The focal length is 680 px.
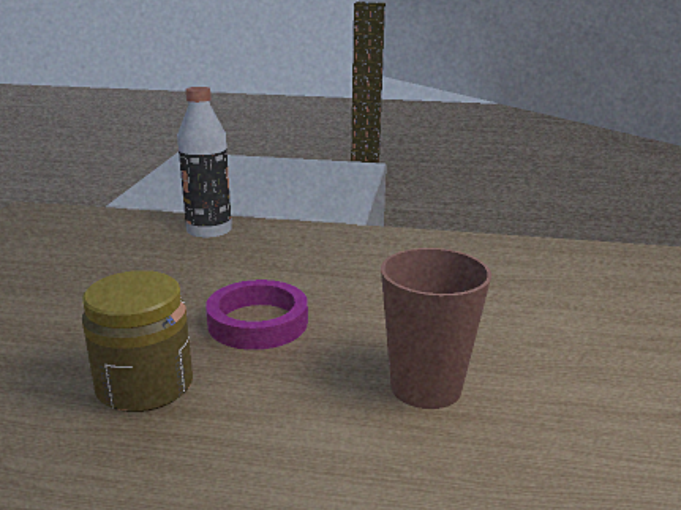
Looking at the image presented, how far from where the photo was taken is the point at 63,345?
64.9cm

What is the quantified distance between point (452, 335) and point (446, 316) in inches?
0.80

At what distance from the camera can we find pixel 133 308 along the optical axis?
0.521 m

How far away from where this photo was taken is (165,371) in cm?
54.6

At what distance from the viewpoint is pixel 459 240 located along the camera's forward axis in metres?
0.889

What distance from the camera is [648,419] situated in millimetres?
558

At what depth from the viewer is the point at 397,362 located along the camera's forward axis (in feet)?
1.832

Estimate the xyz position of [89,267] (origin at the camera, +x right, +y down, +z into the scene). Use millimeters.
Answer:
(-297, 15, 805)

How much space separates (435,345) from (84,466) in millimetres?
278

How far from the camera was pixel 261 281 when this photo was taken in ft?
2.370

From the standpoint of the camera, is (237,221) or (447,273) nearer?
(447,273)

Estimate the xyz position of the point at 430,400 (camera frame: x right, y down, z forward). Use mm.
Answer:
(74, 120, 561)

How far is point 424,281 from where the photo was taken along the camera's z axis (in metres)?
0.592

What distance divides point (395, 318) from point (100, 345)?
0.231 meters

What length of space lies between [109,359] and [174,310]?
6.2 centimetres
